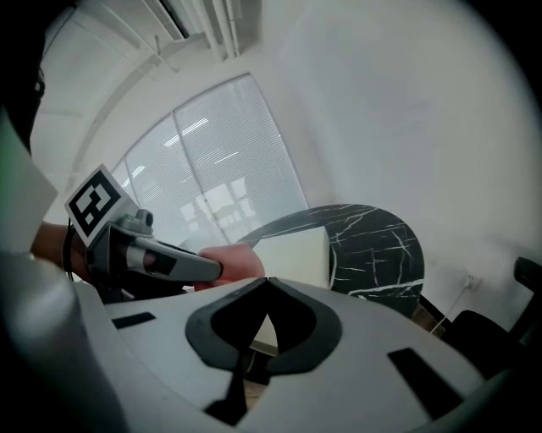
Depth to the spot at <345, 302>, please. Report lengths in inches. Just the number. 2.4
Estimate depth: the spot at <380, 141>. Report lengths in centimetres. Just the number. 47.9
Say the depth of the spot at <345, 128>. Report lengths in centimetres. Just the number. 68.9
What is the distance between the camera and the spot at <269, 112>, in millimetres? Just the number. 1213
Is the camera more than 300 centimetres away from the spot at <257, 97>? nope
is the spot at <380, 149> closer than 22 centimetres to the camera nope
